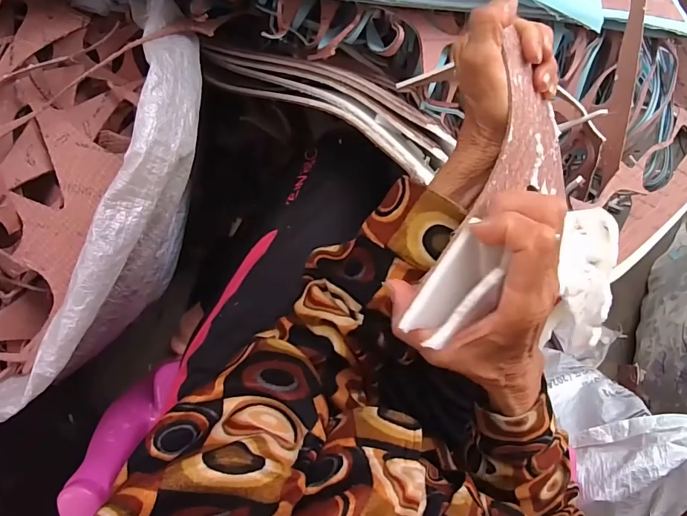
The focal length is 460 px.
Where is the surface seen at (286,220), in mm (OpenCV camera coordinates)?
(-60, -38, 475)

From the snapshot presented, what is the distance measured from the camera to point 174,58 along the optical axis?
356 mm

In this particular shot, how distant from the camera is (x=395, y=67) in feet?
1.807

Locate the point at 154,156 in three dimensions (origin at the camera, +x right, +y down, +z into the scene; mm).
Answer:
(-150, -76, 333)

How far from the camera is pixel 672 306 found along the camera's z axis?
79.8 cm

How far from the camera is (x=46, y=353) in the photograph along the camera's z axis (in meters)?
0.288

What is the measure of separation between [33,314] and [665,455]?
616mm

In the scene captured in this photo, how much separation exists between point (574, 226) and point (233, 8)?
0.431 meters

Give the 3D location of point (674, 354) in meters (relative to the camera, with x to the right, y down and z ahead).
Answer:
(0.663, 0.218, 0.738)

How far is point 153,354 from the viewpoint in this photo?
2.825 ft

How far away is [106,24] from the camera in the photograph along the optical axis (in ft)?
1.313

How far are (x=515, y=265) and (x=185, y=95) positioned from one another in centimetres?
30.7

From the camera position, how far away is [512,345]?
0.229m

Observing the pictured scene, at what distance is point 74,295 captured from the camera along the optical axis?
0.299 m

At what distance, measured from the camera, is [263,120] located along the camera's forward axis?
2.188ft
